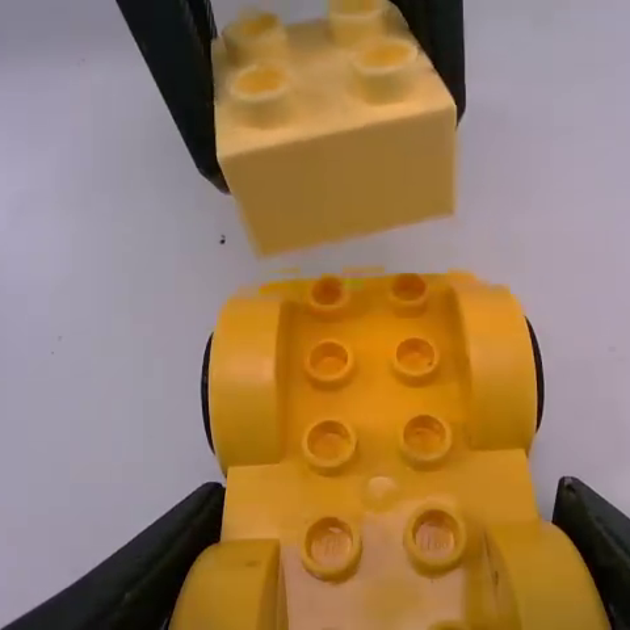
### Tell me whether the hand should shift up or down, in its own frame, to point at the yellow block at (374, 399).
up

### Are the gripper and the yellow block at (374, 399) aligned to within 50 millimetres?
yes

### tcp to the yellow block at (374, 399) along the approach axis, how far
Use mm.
6

